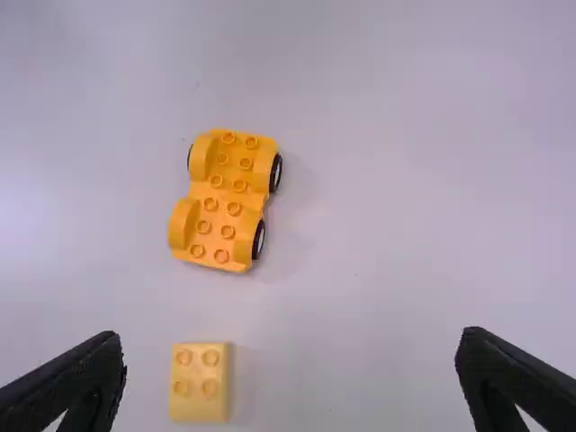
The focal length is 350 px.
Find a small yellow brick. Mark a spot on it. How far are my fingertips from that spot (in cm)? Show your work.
Where the fingertips would meet: pixel (291, 349), depth ≈ 9.5 cm
Small yellow brick: pixel (201, 382), depth ≈ 20.4 cm
Ahead = object depth - fingertip depth = 20.4 - 9.5 = 10.9 cm
Right of the fingertips ≈ -5.2 cm
Down from the fingertips ≈ 6.0 cm
Distance = √(ahead² + right² + down²) = √(10.9² + (-5.2)² + 6.0²) = 13.5 cm
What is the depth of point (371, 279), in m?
0.236
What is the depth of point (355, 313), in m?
0.231
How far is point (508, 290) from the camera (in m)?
0.232
